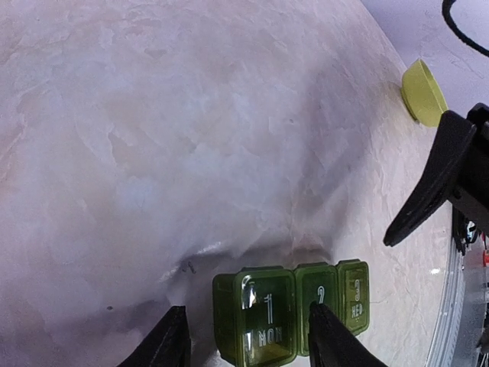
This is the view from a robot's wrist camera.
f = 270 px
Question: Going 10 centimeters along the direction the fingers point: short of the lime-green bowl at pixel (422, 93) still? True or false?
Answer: true

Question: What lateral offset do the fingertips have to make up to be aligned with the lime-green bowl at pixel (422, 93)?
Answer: 24.4 centimeters to the right

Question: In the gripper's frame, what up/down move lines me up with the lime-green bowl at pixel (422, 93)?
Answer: 6.6 centimeters up

